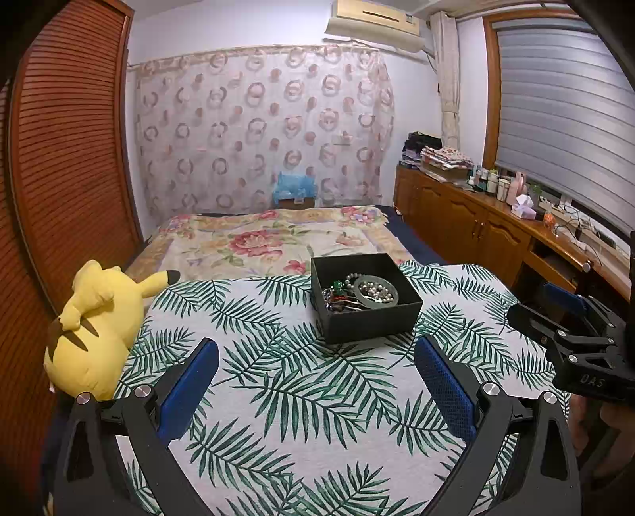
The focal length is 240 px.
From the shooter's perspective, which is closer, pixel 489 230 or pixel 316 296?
pixel 316 296

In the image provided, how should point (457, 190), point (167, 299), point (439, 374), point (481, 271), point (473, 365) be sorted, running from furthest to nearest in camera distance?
point (457, 190) → point (481, 271) → point (167, 299) → point (473, 365) → point (439, 374)

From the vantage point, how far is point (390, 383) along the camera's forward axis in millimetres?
256

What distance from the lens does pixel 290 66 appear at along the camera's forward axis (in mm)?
1488

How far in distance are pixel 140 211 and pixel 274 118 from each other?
1.51 m

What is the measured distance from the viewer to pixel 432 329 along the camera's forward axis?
1.068ft

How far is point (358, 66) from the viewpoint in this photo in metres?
1.55

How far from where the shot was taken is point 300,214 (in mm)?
1444

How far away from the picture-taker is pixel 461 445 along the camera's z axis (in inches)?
7.01

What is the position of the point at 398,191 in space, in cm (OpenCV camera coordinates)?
(79.2, -77.3, 221.7)

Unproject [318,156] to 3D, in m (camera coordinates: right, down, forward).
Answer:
(0.006, -1.001, 1.979)

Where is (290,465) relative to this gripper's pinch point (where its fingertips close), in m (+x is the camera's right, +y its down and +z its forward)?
(-0.025, 0.150, 0.045)

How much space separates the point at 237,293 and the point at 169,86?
7.025 ft

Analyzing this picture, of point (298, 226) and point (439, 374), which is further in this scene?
point (298, 226)

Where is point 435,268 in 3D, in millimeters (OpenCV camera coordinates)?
(243, -5, 462)

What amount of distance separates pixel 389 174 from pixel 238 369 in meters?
2.32

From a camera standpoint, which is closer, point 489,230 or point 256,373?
point 256,373

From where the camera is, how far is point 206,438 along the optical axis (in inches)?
7.39

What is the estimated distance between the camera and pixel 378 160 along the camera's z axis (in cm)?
205.1

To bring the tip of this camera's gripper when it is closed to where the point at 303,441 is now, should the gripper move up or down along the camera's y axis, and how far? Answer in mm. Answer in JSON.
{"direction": "down", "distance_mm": 134}

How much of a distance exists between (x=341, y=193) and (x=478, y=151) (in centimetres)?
131.2

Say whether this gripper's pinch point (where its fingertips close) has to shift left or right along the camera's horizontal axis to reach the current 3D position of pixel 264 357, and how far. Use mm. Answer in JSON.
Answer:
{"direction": "left", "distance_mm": 66}

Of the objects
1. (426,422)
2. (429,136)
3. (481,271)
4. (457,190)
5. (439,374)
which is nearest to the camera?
(439,374)

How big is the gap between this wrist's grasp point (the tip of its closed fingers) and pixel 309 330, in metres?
0.20

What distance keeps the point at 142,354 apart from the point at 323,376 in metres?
0.25

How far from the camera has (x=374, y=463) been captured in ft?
0.58

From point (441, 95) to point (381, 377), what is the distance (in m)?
2.40
